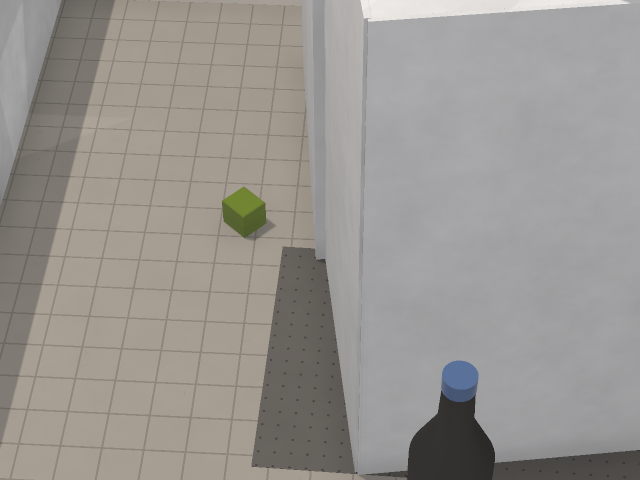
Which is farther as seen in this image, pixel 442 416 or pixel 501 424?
pixel 501 424

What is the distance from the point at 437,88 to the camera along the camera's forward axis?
3.585 feet

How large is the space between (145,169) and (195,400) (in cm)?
36.1

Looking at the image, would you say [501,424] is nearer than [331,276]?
Yes

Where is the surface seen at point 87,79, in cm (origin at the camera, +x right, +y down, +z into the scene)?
(-30.5, -21.1, 188.9)

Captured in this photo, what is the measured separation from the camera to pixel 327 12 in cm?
136.2

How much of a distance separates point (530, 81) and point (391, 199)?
0.157m

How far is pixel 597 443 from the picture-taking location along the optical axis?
1473 millimetres

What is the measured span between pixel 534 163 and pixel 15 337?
69.2 cm

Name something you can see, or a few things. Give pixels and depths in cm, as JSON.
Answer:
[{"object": "block", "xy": [244, 212], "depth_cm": 167.2}]

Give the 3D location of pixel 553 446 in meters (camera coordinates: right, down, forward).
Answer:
(0.238, 0.211, 1.469)

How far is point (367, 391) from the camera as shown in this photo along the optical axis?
4.488 ft

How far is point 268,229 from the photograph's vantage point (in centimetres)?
170.5

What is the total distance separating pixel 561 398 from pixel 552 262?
20.7 centimetres

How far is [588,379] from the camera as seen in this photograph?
1390mm

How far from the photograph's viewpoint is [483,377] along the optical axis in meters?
1.370

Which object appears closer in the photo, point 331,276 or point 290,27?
point 331,276

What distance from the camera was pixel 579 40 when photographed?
3.516 ft
